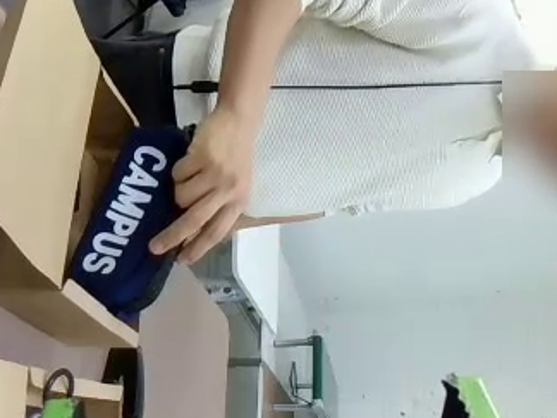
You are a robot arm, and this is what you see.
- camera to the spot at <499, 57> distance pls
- 0.853 meters
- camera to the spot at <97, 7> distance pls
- 2.459 meters
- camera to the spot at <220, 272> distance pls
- 1.669 meters
